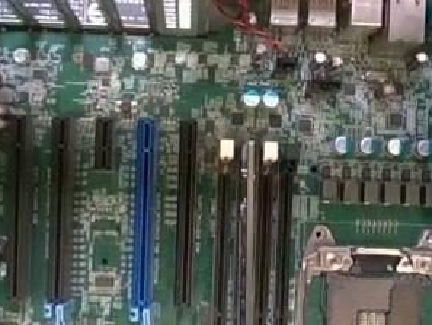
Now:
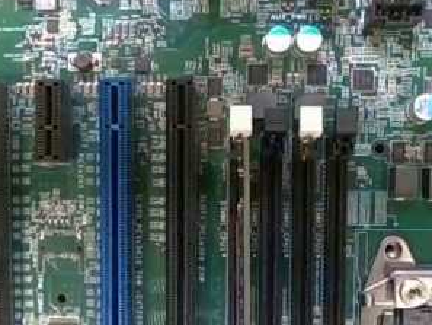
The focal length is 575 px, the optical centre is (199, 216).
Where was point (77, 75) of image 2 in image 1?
[121, 114]
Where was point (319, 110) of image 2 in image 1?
[276, 143]
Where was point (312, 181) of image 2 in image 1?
[270, 188]
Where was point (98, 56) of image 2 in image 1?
[135, 103]
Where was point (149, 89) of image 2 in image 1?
[167, 126]
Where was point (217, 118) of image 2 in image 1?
[211, 146]
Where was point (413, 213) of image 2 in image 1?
[335, 211]
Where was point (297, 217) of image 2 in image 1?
[260, 212]
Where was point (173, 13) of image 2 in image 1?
[185, 78]
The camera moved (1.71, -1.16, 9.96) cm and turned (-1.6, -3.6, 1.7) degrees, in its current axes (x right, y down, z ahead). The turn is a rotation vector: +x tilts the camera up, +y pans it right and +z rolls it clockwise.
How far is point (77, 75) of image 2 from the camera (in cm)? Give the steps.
Same point in image 1: (121, 114)
Lens distortion: small
With the camera's turn undone = (121, 114) rotated by (1.6, 3.6, -1.7) degrees = (154, 100)
Shift in x = 154 - 77 = 77 px
Pixels from centre = 154 - 199 = -45 px
Depth = (focal length * move right - pixels from centre * move ahead) / shift = (575 * 1.71 - (-45) * 9.96) / 77 = (983.25 - (-448.2)) / 77 = 1431.45 / 77 = 18.6 cm
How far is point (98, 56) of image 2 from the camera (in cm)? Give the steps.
Same point in image 1: (135, 103)
Lens distortion: small
With the camera's turn undone = (135, 103) rotated by (1.6, 3.6, -1.7) degrees = (168, 88)
Shift in x = 168 - 98 = 70 px
Pixels from centre = 168 - 199 = -31 px
Depth = (focal length * move right - pixels from centre * move ahead) / shift = (575 * 1.71 - (-31) * 9.96) / 70 = (983.25 - (-308.76)) / 70 = 1292.01 / 70 = 18.5 cm
